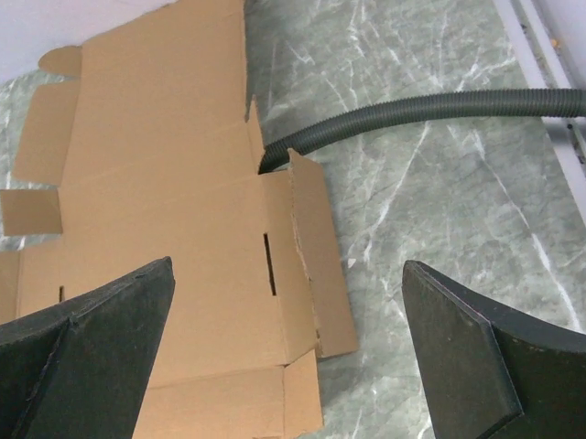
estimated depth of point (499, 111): 35.4 cm
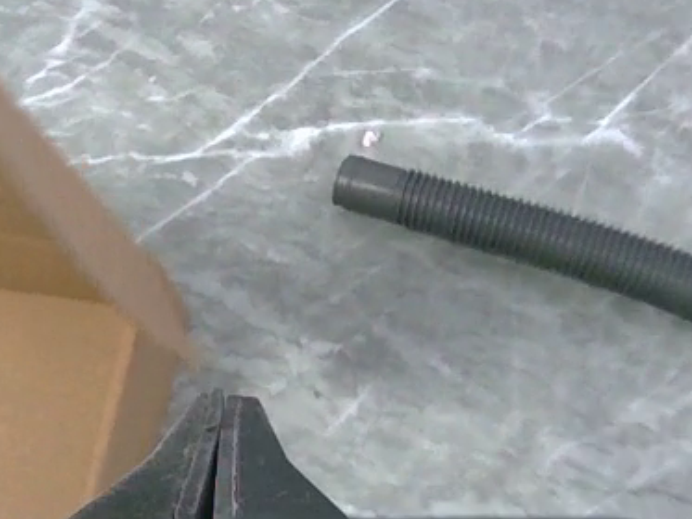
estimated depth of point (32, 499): 31.9 cm
